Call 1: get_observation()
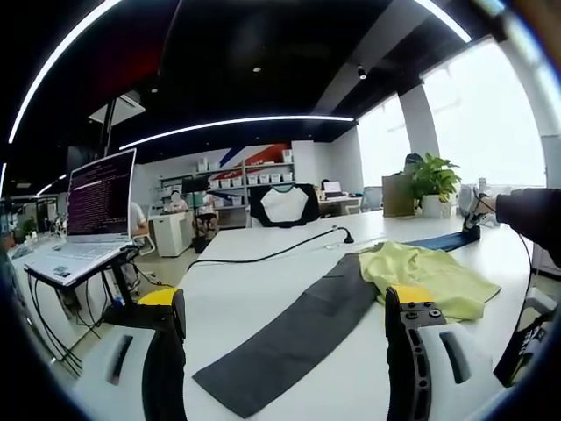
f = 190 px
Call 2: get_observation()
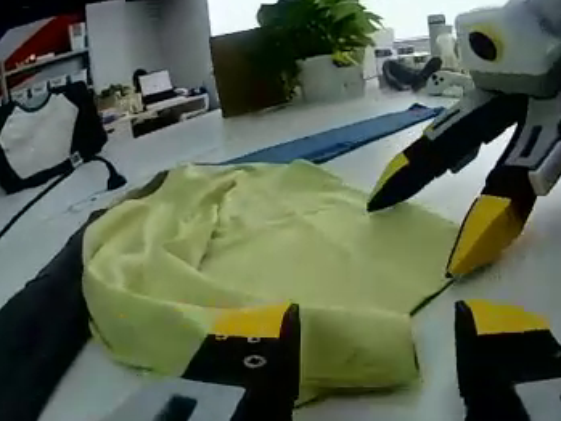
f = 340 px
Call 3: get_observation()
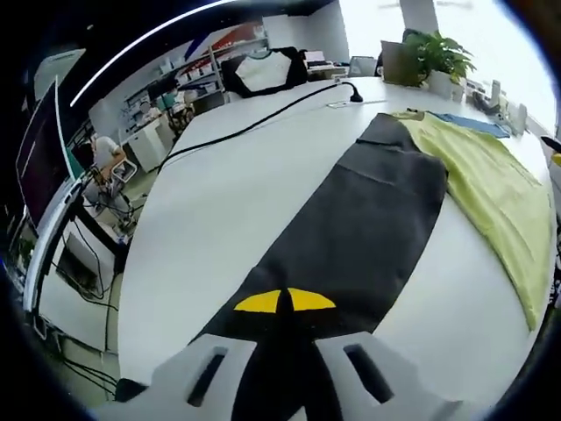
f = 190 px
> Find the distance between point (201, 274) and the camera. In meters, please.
0.14
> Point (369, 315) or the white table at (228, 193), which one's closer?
point (369, 315)
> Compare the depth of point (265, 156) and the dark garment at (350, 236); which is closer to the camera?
dark garment at (350, 236)
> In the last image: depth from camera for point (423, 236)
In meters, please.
0.12
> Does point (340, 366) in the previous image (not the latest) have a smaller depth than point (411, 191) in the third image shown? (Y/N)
Y.
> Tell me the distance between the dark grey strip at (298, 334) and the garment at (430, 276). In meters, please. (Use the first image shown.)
0.29
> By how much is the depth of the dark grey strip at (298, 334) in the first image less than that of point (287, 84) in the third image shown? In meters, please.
0.62
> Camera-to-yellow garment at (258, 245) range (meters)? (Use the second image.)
0.25
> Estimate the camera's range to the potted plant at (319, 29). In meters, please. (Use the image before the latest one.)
0.82
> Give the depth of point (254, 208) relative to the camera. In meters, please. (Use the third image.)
0.19
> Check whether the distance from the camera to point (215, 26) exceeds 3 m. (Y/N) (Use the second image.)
Y.
